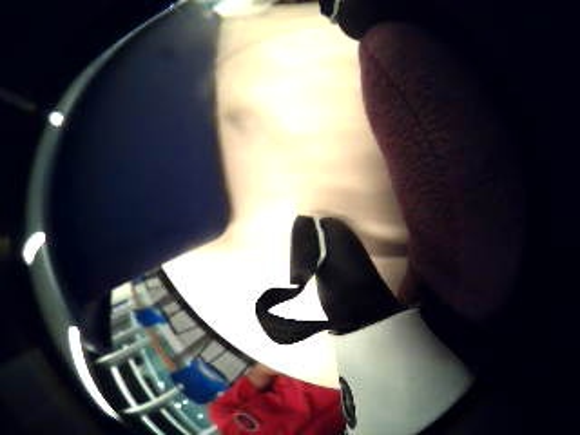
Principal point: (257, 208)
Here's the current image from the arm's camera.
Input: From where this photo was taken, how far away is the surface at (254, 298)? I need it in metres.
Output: Maybe 0.112 m.
